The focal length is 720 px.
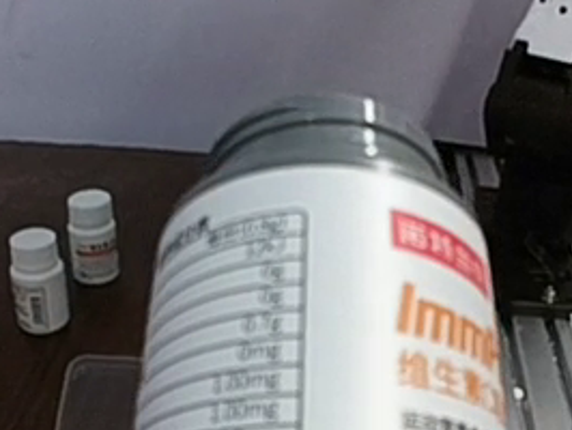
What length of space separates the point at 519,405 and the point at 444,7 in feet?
1.425

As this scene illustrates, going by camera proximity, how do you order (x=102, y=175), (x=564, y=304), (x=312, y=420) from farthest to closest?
(x=102, y=175) → (x=564, y=304) → (x=312, y=420)

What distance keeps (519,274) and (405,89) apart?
11.42 inches

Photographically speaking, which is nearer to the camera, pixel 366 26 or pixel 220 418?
pixel 220 418

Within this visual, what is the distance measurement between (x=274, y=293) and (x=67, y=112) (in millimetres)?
760

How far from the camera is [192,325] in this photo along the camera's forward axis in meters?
0.087

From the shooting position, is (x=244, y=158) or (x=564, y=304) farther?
(x=564, y=304)

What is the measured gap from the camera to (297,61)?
72.9 cm

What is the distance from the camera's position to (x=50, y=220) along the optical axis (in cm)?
56.9

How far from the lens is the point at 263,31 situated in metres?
0.724

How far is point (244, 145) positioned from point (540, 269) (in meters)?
0.434

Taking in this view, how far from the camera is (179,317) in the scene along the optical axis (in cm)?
8.9

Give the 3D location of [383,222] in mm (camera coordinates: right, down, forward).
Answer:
(12, 1, 88)

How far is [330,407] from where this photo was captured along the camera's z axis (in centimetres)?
7.4

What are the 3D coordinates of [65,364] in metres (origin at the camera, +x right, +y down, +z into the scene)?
(-0.128, 0.085, 0.400)

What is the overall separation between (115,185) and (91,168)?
0.169 feet

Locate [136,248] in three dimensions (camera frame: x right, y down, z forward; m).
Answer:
(-0.111, 0.024, 0.530)

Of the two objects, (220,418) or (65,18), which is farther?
(65,18)

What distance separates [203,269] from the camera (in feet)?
0.297

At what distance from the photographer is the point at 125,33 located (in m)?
0.746

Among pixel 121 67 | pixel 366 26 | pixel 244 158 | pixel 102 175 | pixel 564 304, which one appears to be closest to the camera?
pixel 244 158

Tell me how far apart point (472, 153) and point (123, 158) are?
356mm

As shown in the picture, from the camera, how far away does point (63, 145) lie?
73.4cm
